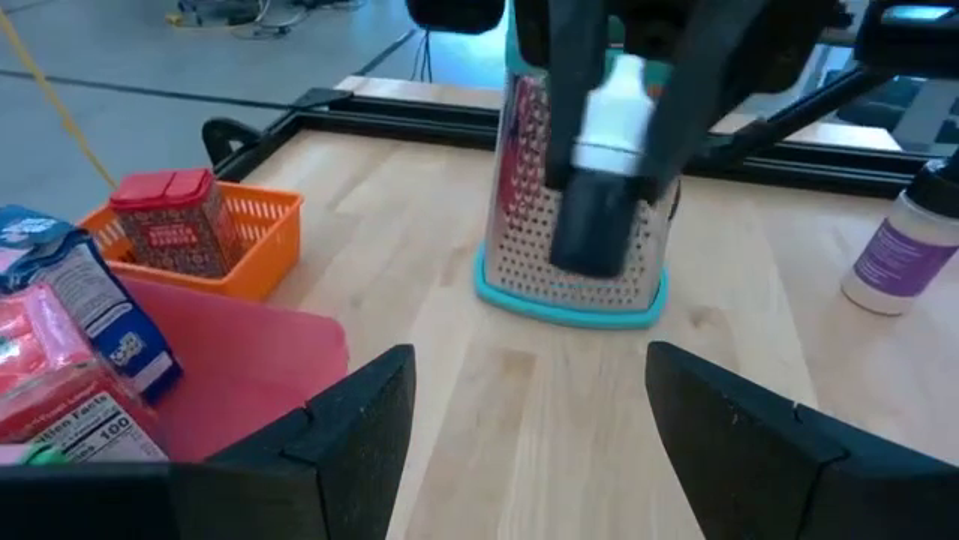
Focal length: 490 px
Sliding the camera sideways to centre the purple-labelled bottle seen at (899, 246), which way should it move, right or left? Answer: right
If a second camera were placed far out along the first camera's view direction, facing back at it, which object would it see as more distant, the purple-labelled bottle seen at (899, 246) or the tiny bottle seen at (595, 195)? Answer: the tiny bottle
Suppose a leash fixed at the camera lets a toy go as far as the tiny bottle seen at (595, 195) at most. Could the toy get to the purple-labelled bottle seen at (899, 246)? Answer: no
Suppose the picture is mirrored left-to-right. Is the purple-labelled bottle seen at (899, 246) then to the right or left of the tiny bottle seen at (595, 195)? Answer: left
